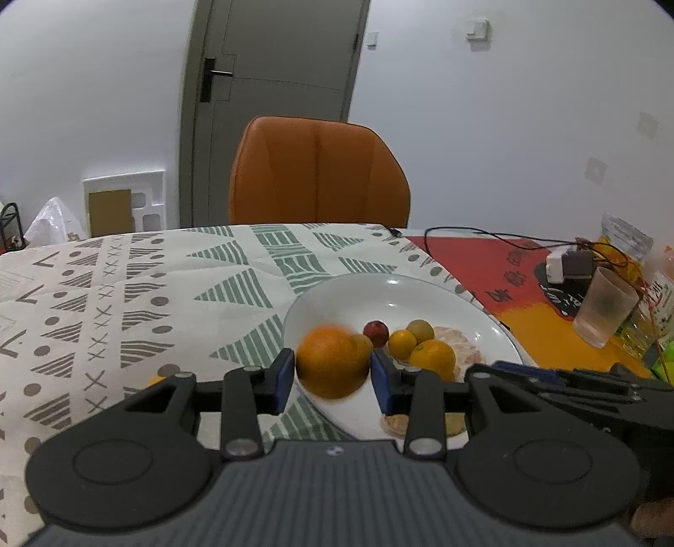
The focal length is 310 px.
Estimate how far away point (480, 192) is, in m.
0.920
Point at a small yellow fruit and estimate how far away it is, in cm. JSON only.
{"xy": [434, 356], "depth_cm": 23.1}
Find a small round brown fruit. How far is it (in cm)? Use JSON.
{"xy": [380, 333], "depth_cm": 26.7}
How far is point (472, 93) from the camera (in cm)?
85.1
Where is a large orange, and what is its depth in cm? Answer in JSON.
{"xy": [331, 365], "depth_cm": 13.8}
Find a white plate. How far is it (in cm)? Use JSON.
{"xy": [352, 301], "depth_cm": 29.6}
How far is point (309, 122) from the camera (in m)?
0.723
